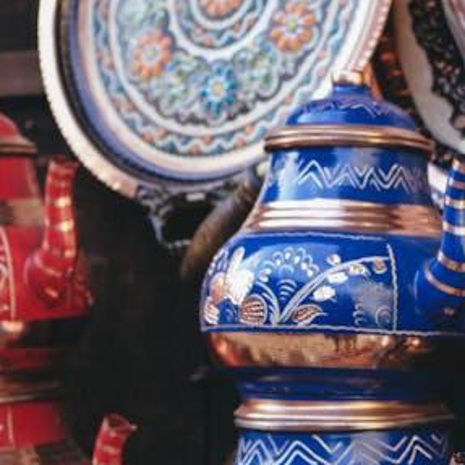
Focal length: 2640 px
**Question:** What would a ruler say the blue teapot lid at x=349, y=120 is, lengthwise? (in m) Digits only.
**Answer:** 0.08

**Question:** How much distance separates the camera from the blue ceramic teapot at x=341, y=404? (in m) Digits only.
**Answer:** 1.45

**Question:** how far the blue ceramic teapot at x=341, y=404 from the blue teapot lid at x=349, y=120
(in m) Digits only.
**Answer:** 0.16

